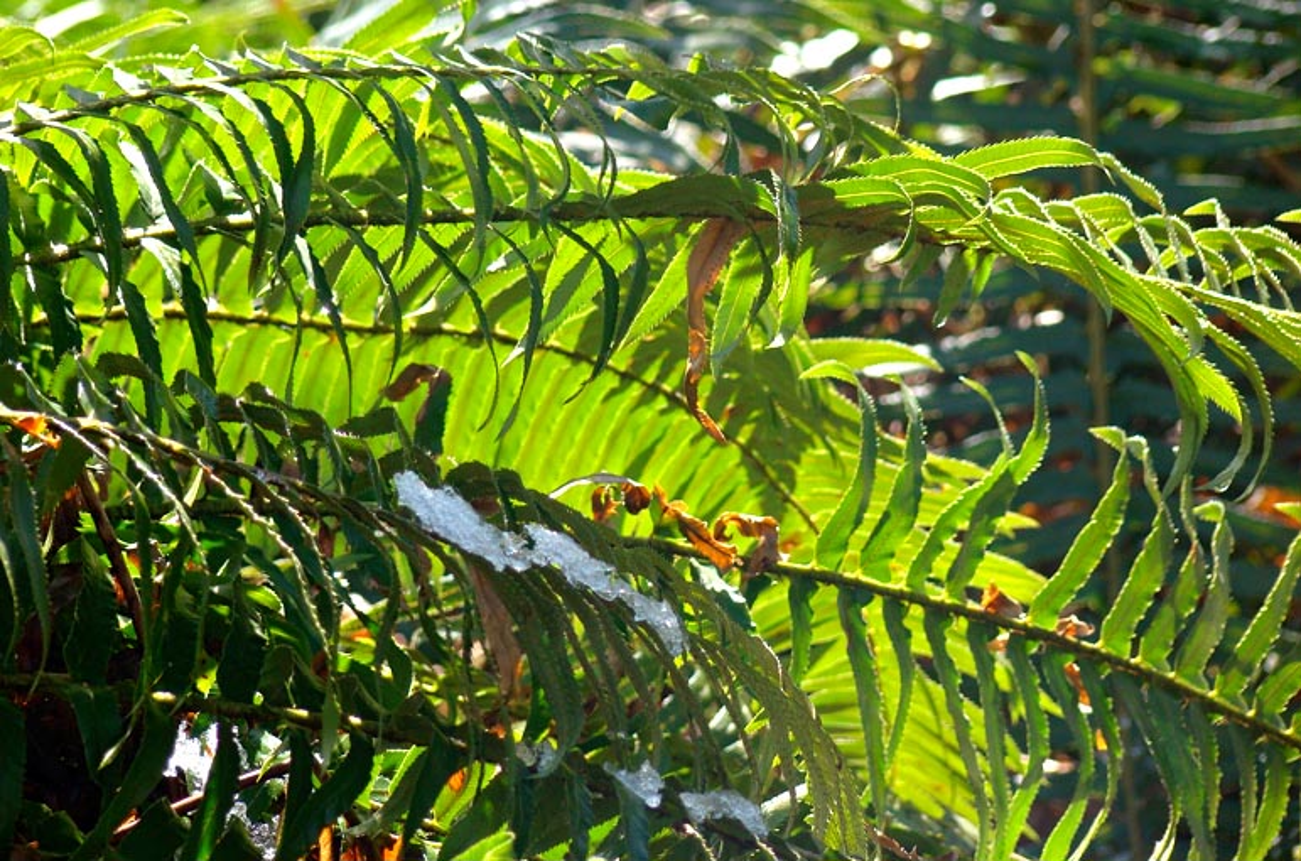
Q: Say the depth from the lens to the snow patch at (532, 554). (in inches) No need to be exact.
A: 35 inches
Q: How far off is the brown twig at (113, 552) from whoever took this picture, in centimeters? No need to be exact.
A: 93 centimeters
